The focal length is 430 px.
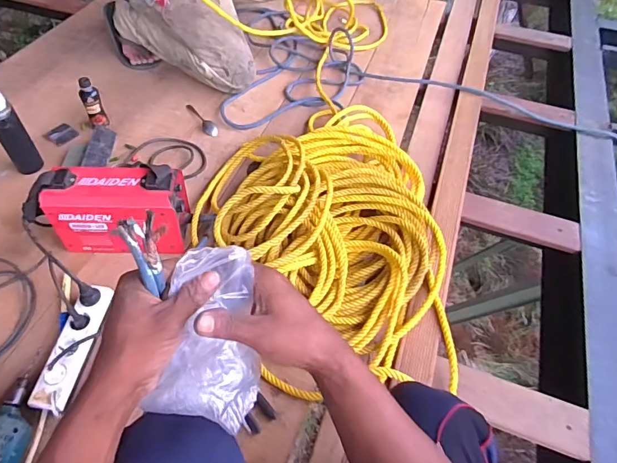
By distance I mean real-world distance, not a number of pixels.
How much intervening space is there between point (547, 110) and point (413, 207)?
2.443 ft

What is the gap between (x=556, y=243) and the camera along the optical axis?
3.484 ft

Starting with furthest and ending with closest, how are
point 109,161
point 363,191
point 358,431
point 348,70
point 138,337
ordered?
point 348,70 → point 109,161 → point 363,191 → point 358,431 → point 138,337

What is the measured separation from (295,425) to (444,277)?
16.46 inches

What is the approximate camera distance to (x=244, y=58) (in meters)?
1.264

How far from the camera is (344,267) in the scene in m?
0.881

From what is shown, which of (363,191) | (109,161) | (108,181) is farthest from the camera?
(109,161)

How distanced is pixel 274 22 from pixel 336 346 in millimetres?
1526

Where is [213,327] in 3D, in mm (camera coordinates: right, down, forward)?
(-78, 78, 344)

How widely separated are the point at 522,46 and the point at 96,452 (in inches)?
90.54

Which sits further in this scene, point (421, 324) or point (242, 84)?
point (242, 84)

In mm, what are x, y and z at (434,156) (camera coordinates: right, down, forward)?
(338, -203, 1183)

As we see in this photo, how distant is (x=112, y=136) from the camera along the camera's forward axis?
112.6 centimetres

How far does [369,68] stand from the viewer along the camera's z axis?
1508 mm

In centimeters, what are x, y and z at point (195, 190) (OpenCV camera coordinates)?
(-28.9, -10.5, 107.3)

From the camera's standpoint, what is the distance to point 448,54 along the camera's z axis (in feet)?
4.995

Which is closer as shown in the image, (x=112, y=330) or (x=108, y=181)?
(x=112, y=330)

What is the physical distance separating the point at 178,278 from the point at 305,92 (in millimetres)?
1099

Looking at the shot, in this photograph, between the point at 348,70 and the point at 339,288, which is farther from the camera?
the point at 348,70

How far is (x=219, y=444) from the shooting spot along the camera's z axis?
0.369 meters

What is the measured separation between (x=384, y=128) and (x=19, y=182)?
96.9 cm

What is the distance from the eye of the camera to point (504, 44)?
2.141 meters

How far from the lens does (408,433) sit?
1.262 ft
